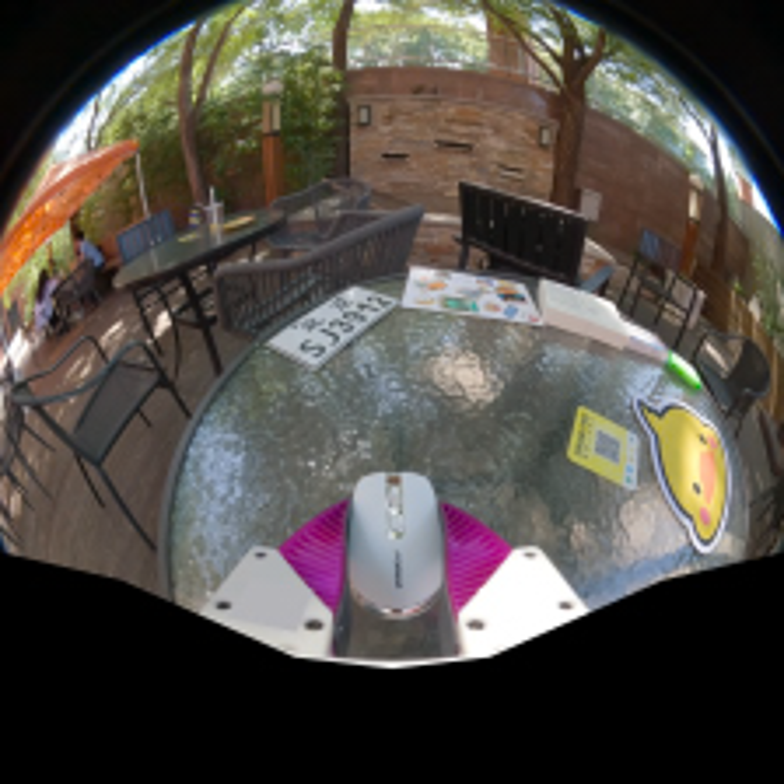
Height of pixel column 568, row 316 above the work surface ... 24 millimetres
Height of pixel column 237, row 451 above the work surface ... 0 millimetres
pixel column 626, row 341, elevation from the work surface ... 18 millimetres
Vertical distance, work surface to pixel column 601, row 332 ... 18 millimetres
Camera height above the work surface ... 208 millimetres
